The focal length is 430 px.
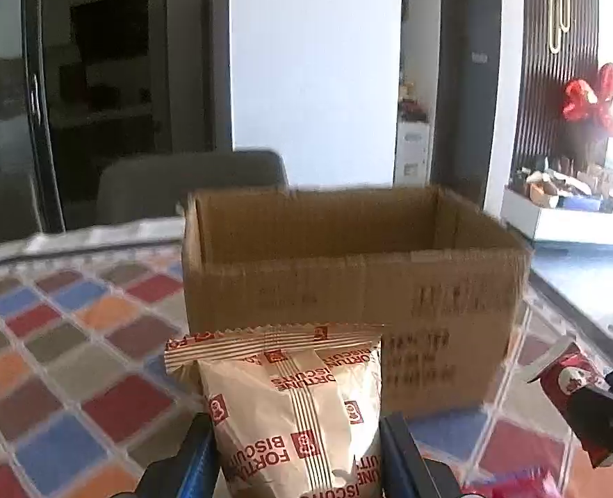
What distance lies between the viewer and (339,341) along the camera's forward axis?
129 millimetres

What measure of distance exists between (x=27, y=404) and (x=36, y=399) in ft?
0.035

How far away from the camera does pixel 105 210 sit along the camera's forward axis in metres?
0.754

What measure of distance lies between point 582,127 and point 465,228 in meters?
2.680

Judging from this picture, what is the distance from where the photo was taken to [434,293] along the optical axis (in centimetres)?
25.9

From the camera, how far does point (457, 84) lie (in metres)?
3.320

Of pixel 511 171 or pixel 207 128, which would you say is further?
pixel 511 171

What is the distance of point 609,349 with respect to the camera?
15.80 inches

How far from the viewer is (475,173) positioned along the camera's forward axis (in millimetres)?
3139

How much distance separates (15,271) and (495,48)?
10.079 feet

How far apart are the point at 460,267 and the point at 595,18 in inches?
120.02

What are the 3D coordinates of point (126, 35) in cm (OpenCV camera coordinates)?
(-142.5, -179.4, 295.9)

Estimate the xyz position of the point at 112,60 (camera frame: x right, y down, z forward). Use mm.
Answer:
(-1553, -1616, 3029)

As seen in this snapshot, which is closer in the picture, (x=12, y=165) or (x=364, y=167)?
(x=364, y=167)

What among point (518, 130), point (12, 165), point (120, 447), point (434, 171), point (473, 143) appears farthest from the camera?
point (434, 171)

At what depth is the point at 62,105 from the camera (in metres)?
3.032

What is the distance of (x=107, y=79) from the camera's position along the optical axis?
3074 mm
